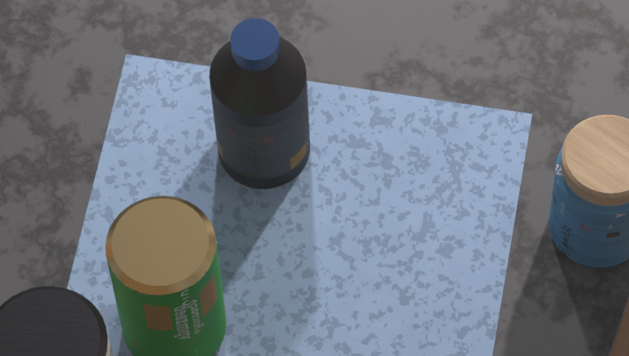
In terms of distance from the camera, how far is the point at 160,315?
1.530 m

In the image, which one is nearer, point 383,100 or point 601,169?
point 601,169

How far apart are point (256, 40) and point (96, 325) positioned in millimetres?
202

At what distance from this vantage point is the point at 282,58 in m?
1.578

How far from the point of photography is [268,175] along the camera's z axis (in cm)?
165.3

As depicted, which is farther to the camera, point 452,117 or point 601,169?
point 452,117

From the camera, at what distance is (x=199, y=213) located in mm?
1526

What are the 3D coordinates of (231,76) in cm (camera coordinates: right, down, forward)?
(-5.2, -6.3, 157.8)

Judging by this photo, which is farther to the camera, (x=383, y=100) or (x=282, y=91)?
(x=383, y=100)

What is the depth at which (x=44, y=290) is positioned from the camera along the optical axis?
1.517 m

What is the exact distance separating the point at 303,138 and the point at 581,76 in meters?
0.199

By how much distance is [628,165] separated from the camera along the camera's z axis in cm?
155.9

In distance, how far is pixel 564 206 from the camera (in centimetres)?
158.6

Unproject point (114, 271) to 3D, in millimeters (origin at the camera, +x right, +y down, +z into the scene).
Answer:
(-118, 55, 1512)

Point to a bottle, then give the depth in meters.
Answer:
(260, 106), 1.580 meters

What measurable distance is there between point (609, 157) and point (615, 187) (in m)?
0.021

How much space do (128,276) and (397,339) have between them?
0.201 meters

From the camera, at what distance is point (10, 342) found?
150.1 cm
